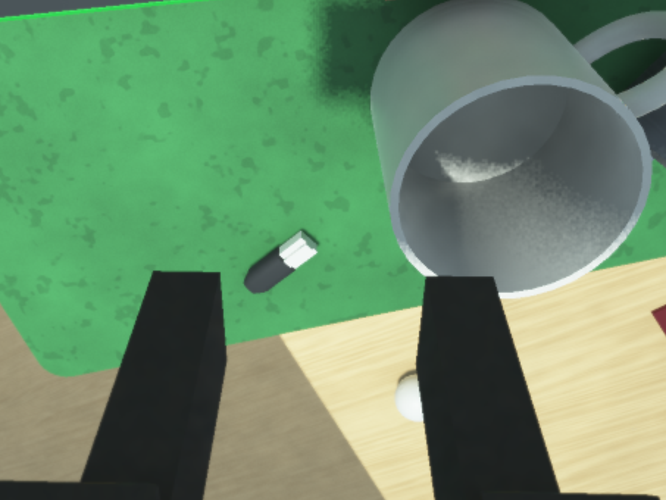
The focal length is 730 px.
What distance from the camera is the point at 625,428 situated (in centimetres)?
45.6

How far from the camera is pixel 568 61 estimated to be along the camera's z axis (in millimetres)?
242

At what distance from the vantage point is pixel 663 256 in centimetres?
37.6

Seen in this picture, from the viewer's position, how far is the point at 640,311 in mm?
400

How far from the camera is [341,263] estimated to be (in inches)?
14.64

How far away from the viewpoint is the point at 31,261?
1.194ft

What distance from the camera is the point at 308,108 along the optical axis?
32.1 cm

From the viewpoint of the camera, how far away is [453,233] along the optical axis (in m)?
0.304

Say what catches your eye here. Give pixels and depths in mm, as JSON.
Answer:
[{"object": "mug", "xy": [518, 149], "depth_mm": 333}, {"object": "plug", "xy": [280, 263], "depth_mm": 356}]
